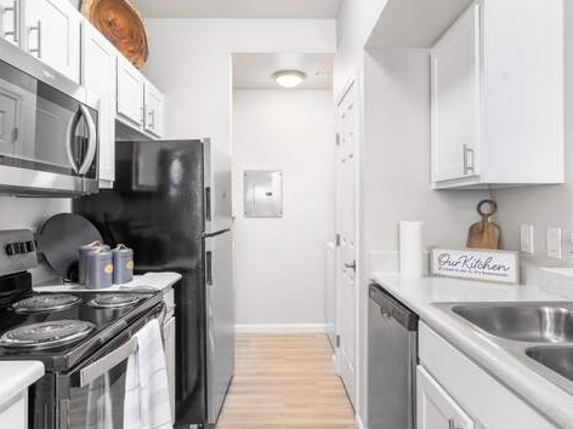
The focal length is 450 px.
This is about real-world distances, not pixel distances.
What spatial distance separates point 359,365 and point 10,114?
2.02 metres

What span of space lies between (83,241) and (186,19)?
1.90 m

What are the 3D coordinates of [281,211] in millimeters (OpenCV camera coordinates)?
(-55, -32, 4376)

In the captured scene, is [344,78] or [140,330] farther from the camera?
[344,78]

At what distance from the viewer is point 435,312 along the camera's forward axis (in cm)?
145

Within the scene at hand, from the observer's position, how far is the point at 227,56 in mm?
3261

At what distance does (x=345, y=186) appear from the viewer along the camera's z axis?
294 cm

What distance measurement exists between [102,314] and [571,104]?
1.85 metres

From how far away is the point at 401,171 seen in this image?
2.32 meters

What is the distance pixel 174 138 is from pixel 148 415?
212 centimetres

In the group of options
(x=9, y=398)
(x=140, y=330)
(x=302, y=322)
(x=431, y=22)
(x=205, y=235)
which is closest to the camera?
(x=9, y=398)

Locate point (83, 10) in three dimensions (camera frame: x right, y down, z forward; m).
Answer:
(-1.13, -1.14, 2.44)

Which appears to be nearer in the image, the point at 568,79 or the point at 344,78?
the point at 568,79

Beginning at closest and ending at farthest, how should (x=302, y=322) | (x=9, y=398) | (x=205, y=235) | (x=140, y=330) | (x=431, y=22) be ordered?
(x=9, y=398) → (x=140, y=330) → (x=431, y=22) → (x=205, y=235) → (x=302, y=322)

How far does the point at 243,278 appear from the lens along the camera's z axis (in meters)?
4.36

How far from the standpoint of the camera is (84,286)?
1.99 meters

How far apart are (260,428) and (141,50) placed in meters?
2.46

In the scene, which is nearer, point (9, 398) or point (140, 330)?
point (9, 398)

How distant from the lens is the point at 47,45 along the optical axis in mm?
1694

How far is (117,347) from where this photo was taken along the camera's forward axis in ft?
4.43

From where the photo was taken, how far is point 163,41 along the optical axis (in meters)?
3.25

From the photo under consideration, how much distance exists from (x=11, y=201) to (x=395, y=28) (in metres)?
1.84

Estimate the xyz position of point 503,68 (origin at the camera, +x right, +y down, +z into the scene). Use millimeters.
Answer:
(843, -570, 1726)
